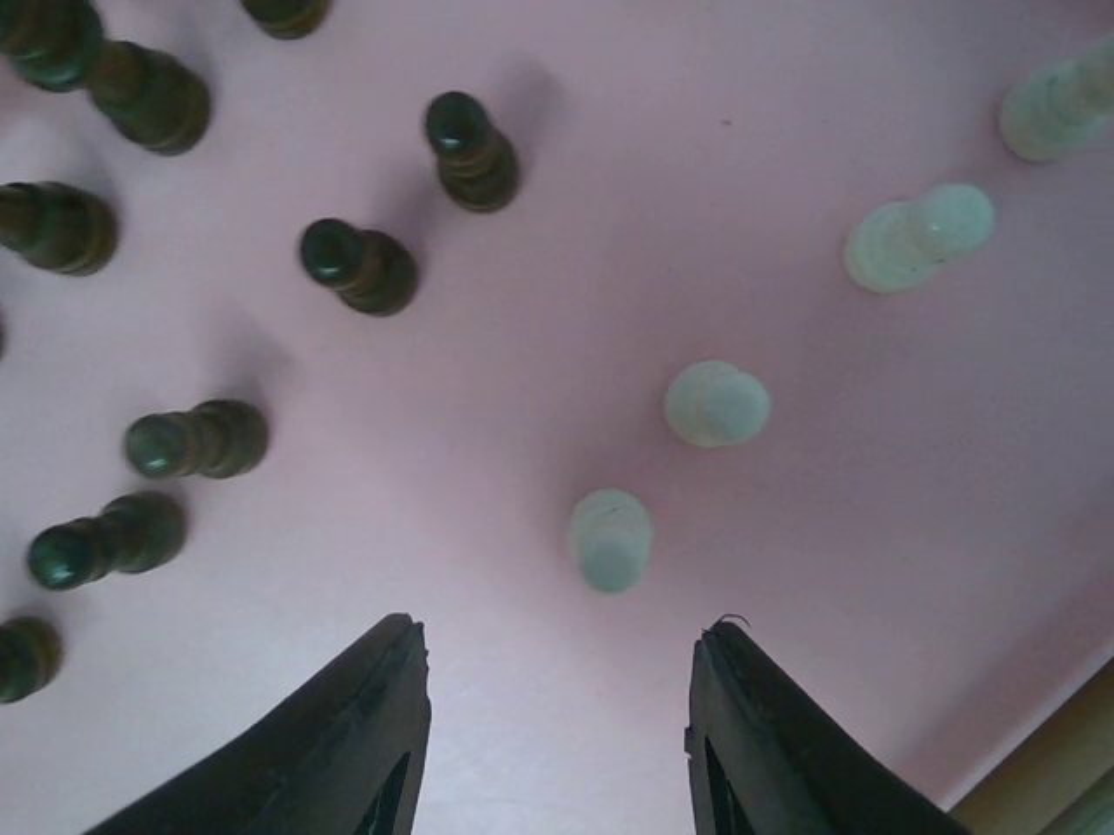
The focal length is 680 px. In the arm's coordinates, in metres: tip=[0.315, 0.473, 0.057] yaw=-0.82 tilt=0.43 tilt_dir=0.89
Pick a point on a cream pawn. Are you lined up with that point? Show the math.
Cream pawn: at (610, 536)
Where the gripper would land: (579, 585)
Error right in the image ≈ 0.007 m
Error up in the image ≈ 0.014 m
Image right, in the arm's axes = (cos(yaw), sin(yaw)) = (cos(-0.82), sin(-0.82)) = (0.682, -0.731)
Image up, in the arm's axes = (-sin(yaw), cos(yaw)) = (0.731, 0.682)
Move = error right * image right + error up * image up = 0.007 * (0.682, -0.731) + 0.014 * (0.731, 0.682) = (0.015, 0.004) m
Goal = tip + move = (0.315, 0.473) + (0.015, 0.004) = (0.330, 0.477) m
Length of the move = sqrt(0.015^2 + 0.004^2) = 0.016 m
Lined up (within 0.02 m)? 0.016 < 0.02, so yes
